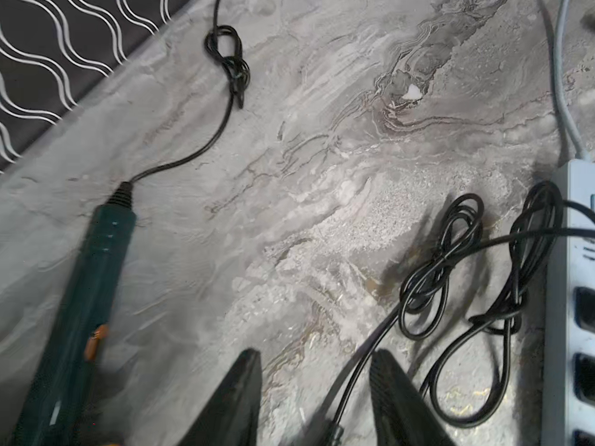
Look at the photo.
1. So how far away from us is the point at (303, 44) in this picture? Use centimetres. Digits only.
34.2
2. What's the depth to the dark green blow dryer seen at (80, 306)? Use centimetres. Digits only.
24.2
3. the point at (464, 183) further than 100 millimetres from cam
yes
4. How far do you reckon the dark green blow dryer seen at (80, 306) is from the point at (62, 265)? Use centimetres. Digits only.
7.6
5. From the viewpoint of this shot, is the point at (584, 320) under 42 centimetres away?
yes
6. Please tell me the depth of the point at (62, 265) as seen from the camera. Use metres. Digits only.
0.293
